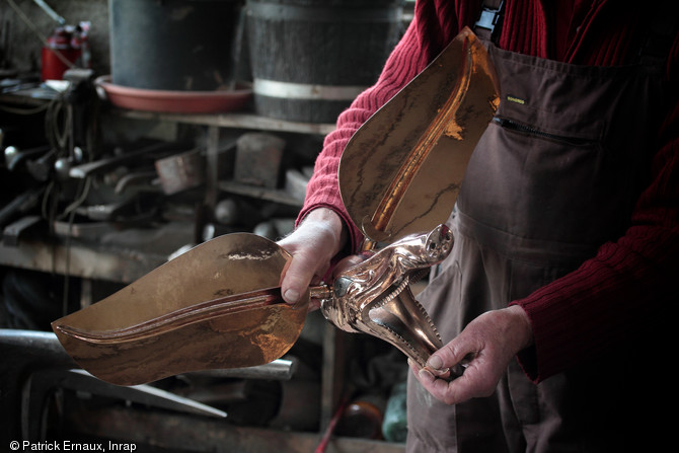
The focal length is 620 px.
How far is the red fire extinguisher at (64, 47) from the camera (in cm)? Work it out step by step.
Edges: (60, 26), (60, 79)
Actual size ≈ 23.1 cm
Size in pixels = 79 - 26 = 53 px
Distance = focal length · actual size / size in pixels = 620 · 23.1 / 53 = 270.2 cm
